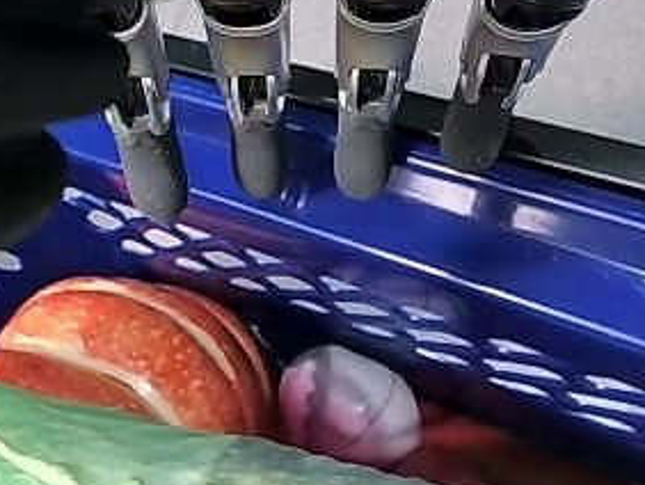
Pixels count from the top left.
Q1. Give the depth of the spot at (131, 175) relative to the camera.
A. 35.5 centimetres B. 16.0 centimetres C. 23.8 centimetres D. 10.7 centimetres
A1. B

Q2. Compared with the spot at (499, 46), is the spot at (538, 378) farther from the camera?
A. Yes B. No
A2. A

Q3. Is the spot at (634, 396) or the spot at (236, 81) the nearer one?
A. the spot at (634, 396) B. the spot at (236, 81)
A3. B

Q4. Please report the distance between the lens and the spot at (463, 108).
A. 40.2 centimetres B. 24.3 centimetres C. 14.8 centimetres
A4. C

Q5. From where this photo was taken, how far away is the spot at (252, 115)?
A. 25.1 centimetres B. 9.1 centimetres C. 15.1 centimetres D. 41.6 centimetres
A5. C

